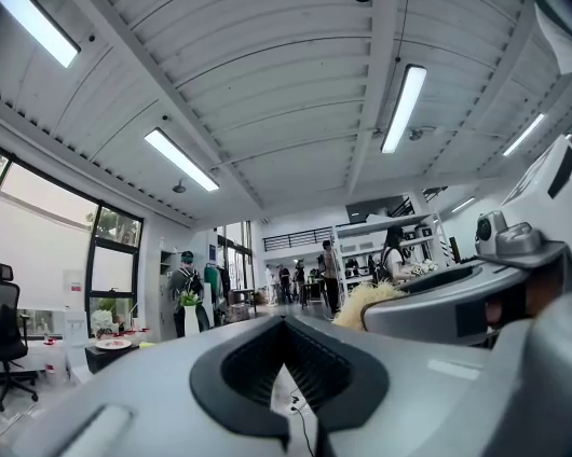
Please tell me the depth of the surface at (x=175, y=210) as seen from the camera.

From the viewpoint of this photo, the surface at (x=175, y=210) is 10.9 ft away.

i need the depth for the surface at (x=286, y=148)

Relative to the camera, the surface at (x=286, y=148) sits at a depth of 7.3 ft.

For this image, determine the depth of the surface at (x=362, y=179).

Relative to the camera, the surface at (x=362, y=179) sits at a depth of 10.4 ft.

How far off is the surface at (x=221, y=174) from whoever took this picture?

From where the picture was taken, the surface at (x=221, y=174) is about 8.3 ft away.

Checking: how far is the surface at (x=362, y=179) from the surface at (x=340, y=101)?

The distance of the surface at (x=362, y=179) from the surface at (x=340, y=101) is about 6.3 ft.

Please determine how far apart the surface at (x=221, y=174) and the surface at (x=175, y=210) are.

Taking depth into account, the surface at (x=221, y=174) and the surface at (x=175, y=210) are 5.7 ft apart.

